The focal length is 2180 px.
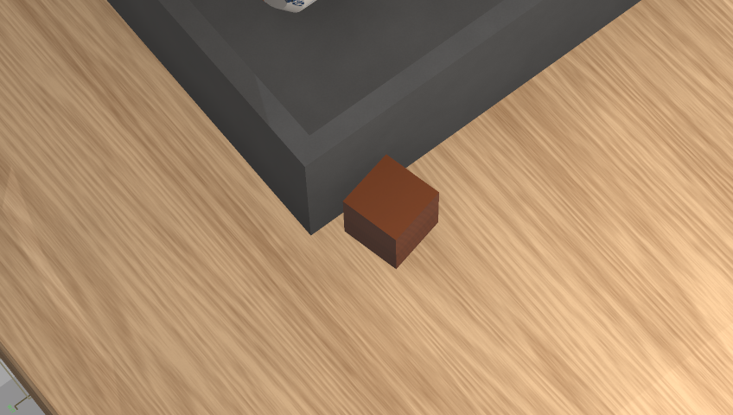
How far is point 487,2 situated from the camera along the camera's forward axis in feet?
3.782

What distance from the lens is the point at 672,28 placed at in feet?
3.765

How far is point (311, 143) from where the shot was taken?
1035mm

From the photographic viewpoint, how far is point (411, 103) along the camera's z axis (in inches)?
41.62

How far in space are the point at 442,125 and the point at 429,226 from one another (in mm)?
53

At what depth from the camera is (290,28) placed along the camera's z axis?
3.765ft

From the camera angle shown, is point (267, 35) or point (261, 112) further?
point (267, 35)

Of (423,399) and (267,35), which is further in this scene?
(267,35)

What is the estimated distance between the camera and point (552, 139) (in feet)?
3.672

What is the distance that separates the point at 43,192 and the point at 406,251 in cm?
18.8

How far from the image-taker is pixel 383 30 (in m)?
1.146

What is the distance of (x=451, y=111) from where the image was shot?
1.097 m

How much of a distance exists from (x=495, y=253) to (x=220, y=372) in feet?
0.491

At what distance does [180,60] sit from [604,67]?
221 mm

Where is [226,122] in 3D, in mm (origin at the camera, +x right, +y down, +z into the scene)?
(-70, -43, 1102)

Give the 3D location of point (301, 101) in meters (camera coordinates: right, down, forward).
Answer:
(-0.034, -0.055, 1.128)
